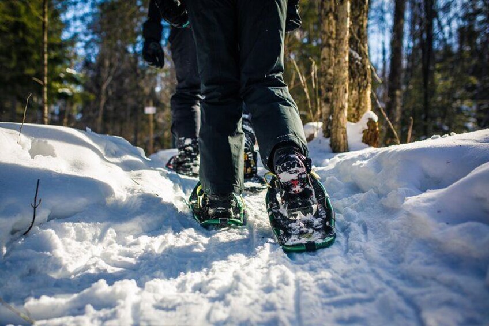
(1) camera to the black glove at (153, 43) distance pls
(Unit: inches) Number only.
Solution: 65.9
(2) In this image, which is closer: the spot at (86, 204) or the spot at (439, 236)?
Solution: spot at (439, 236)
(3) what depth is the twig in snow at (34, 207) at
(Unit: inches) Number only.
Solution: 35.3
(4) Could you estimate how far the black winter boot at (294, 180) is from the camera (inches)? Number only.
Solution: 36.5
(5) What's the spatial distance between the black winter boot at (294, 180) and the spot at (439, 236) (inches)? Number only.
Solution: 15.2
